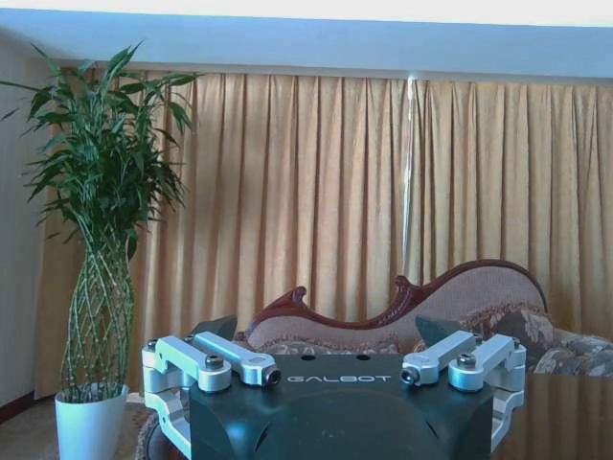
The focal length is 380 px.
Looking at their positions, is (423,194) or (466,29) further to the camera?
(423,194)

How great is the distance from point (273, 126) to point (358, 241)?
3.325 ft

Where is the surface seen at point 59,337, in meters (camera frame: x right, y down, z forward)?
(-1.684, 0.700, 2.534)

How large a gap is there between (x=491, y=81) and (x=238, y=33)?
6.016 feet

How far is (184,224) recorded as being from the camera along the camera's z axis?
262.6cm

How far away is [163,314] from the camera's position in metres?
2.60

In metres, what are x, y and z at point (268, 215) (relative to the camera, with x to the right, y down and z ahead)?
(-0.278, -0.137, 2.656)

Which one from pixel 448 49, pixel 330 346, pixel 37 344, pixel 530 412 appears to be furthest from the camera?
pixel 37 344

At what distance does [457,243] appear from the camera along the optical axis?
268.2cm

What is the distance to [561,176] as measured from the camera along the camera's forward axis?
2.69 m

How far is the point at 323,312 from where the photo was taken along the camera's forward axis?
8.464 feet

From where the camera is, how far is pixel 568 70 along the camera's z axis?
2362 mm

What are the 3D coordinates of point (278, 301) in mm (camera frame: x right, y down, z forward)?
(-165, 367, 2075)

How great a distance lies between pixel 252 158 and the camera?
2.67 metres

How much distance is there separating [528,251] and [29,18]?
3349 millimetres

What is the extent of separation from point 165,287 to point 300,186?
3.843 ft

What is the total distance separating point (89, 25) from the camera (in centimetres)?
202.9

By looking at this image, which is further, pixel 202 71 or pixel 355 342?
pixel 202 71

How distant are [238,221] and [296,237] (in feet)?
1.39

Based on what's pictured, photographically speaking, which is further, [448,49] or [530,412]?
[448,49]

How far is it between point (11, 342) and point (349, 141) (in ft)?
8.42

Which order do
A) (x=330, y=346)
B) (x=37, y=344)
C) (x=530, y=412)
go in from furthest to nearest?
1. (x=37, y=344)
2. (x=330, y=346)
3. (x=530, y=412)

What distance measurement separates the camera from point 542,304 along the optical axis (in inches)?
81.12
